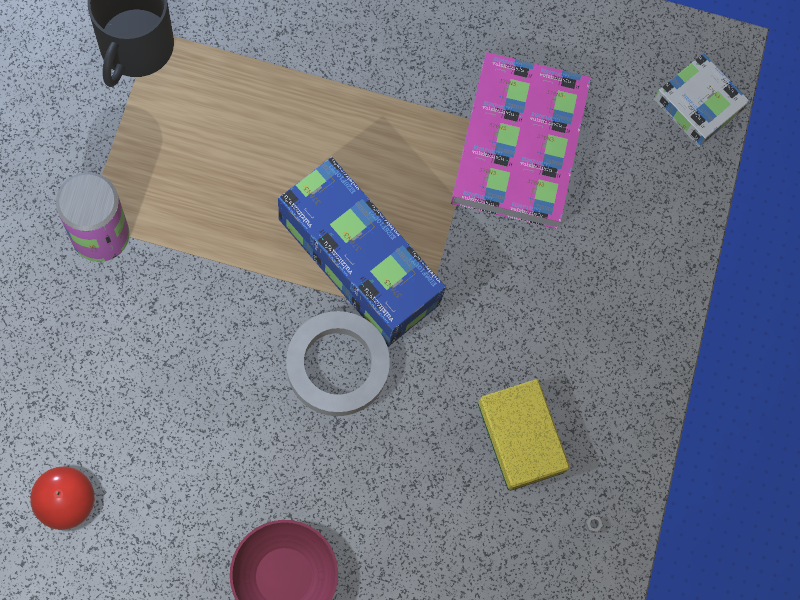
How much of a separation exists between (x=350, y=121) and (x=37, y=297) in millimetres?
415

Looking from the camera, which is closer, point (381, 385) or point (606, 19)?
point (381, 385)

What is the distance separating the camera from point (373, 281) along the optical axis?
166.1cm

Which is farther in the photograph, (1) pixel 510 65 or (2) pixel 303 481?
(1) pixel 510 65

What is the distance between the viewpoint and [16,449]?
5.460 ft

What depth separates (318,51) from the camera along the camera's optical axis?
1814mm

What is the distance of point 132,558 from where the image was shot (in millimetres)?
1642

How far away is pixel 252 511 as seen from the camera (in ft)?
5.459

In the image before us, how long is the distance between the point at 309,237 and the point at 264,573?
14.57 inches

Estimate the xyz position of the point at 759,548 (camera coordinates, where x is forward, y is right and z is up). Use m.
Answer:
(2.427, 0.575, -0.397)

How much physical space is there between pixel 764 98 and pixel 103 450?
145.6cm

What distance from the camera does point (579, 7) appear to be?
1853mm

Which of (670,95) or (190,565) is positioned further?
(670,95)

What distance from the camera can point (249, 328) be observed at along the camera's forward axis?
67.64 inches

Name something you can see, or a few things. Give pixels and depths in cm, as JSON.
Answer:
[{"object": "box", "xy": [360, 250], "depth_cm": 166.9}]

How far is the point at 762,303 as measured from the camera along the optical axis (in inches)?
99.88

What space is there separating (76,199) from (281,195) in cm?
22.3

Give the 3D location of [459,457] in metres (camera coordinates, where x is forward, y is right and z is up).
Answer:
(1.695, 0.066, -0.176)
